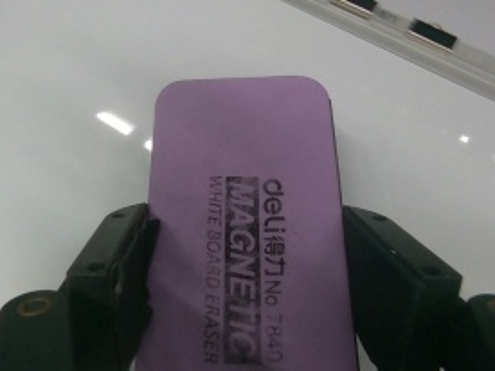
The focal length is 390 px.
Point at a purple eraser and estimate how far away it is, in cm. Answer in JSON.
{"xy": [249, 366], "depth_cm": 7.9}
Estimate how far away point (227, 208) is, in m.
0.089
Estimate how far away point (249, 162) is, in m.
0.092
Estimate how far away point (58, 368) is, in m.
0.052
